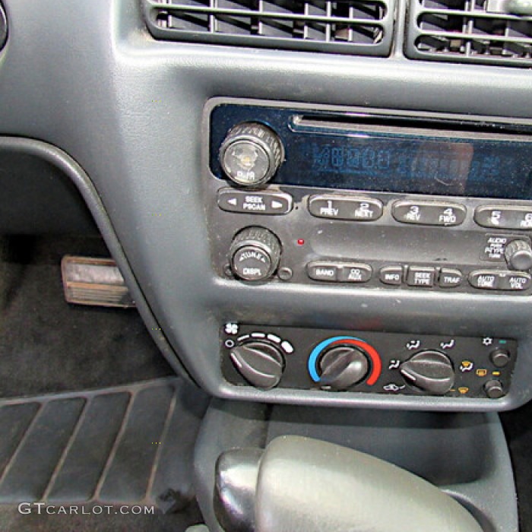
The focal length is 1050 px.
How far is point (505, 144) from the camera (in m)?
0.523
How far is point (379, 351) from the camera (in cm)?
59.2
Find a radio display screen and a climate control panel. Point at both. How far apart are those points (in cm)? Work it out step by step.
Radio display screen: pixel (403, 155), depth ≈ 51.9 cm
Climate control panel: pixel (365, 362), depth ≈ 58.9 cm
Difference across the image ≈ 11.2 cm
Depth difference = 58.9 − 51.9 = 7.0 cm
Distance = √(difference across the image² + depth difference²) = √(11.2² + 7.0²) = 13.2 cm
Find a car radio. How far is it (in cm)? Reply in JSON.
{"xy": [378, 235], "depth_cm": 53.7}
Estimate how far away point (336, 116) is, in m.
0.513
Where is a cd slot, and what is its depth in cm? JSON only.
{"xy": [413, 128], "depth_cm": 51.6}
